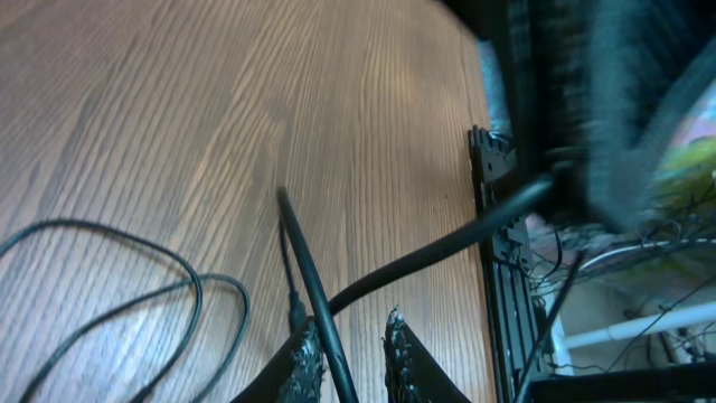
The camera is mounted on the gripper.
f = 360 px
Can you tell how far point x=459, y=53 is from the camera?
29.3 inches.
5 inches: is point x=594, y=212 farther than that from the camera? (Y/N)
N
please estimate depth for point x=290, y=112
The depth is 18.3 inches.
